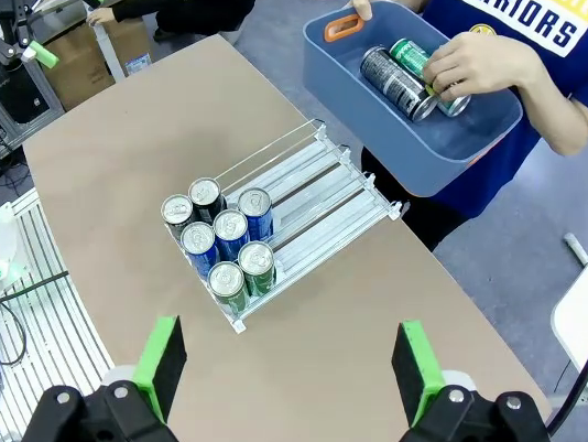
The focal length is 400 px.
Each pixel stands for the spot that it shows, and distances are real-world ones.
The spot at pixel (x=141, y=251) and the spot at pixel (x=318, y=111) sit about 147.0 centimeters from each other.
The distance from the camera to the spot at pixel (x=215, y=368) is 62.9 centimeters.
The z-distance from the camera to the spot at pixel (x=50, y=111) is 173.3 centimeters.
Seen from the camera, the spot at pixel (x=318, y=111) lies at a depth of 197.9 centimeters.
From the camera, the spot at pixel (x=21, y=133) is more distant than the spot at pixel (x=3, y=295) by 89.3 centimeters.
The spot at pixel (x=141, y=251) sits 71.4 centimeters from the camera.
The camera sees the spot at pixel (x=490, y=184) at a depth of 71.8 centimeters.
